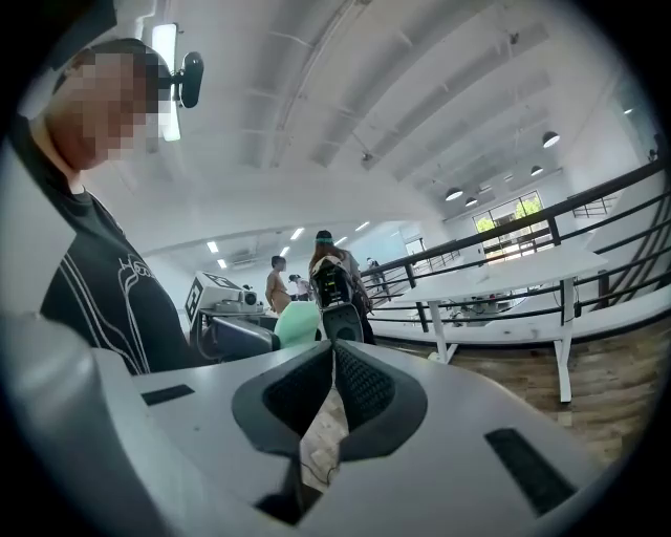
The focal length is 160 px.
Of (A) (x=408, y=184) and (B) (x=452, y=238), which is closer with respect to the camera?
(A) (x=408, y=184)

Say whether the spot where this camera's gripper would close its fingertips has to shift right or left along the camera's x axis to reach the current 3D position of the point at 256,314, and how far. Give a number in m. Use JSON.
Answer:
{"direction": "left", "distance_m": 0.114}

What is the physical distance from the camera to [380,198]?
451.6 centimetres

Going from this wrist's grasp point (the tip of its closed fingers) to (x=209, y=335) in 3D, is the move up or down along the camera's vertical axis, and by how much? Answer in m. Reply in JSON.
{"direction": "down", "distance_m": 0.035}

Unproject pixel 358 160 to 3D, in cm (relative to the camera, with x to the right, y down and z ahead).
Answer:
(58.6, -282.4, 386.3)

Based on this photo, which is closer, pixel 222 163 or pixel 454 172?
pixel 222 163

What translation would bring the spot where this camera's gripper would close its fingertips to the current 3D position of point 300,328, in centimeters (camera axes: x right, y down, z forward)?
(-2.8, 0.9, 3.8)

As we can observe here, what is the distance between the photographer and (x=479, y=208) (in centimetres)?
582.9

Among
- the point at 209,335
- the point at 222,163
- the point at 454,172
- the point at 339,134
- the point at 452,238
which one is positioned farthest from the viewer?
the point at 452,238

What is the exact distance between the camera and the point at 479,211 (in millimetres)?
5839

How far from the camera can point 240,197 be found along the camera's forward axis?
7.930 ft

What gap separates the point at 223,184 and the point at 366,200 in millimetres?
3407

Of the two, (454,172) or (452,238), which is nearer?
(454,172)

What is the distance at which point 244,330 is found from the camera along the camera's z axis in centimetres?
13.9

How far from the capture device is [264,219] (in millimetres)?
2617

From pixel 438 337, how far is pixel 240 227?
3.02 metres

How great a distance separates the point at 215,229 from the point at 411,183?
646.6 cm

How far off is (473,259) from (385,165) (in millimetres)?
6214

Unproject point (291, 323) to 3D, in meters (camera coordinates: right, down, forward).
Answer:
(-0.043, 0.057, 0.143)

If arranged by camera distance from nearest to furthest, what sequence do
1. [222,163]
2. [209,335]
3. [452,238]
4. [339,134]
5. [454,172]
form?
1. [209,335]
2. [222,163]
3. [339,134]
4. [454,172]
5. [452,238]

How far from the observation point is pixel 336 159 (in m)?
3.46

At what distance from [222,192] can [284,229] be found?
51.08 inches

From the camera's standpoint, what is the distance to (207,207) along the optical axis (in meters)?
2.09

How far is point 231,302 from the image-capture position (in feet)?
0.65

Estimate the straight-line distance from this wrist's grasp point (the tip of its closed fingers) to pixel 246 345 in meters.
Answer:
0.09

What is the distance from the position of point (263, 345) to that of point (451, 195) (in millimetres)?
5384

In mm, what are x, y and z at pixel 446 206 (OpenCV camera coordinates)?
(5526, -2938, 6802)
